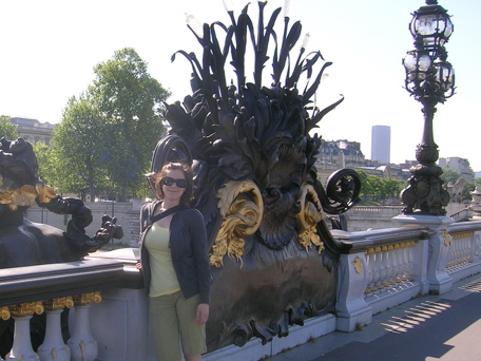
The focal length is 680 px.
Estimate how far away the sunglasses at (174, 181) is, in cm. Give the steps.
Endpoints: (161, 180), (187, 184)
Actual size ≈ 16.6 cm
Apparent size = √((187 − 161)² + (184 − 180)²) = 26 px
Distance = focal length × actual size / apparent size = 680 × 16.6 / 26 = 434.2 cm
